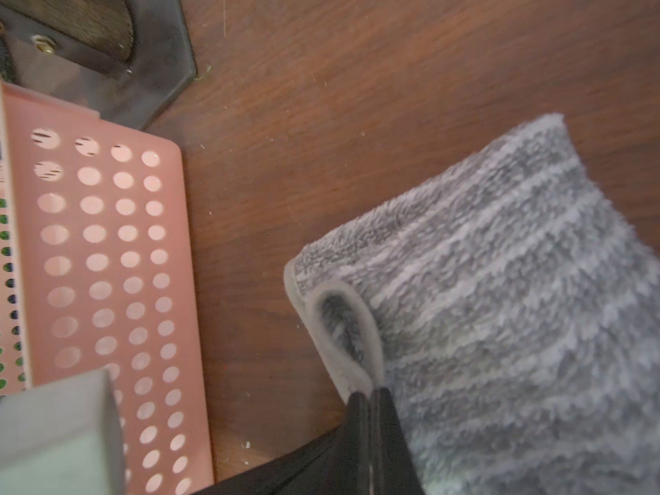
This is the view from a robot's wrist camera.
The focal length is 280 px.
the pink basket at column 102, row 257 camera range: 0.167 m.
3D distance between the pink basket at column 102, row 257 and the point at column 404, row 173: 0.170 m.
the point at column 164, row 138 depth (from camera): 0.219 m.
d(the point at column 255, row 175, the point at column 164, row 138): 0.099 m.
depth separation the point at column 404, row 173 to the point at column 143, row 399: 0.061 m.
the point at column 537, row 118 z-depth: 0.092 m.
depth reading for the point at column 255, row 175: 0.169 m.
